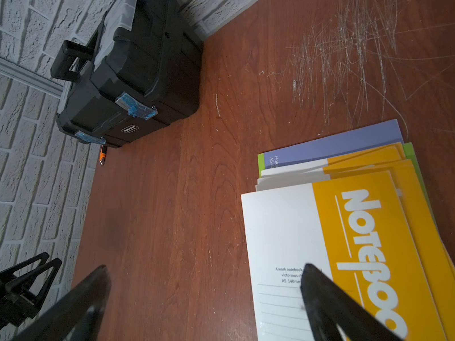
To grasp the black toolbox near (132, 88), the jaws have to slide left.
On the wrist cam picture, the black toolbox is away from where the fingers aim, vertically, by 2.1 inches up.
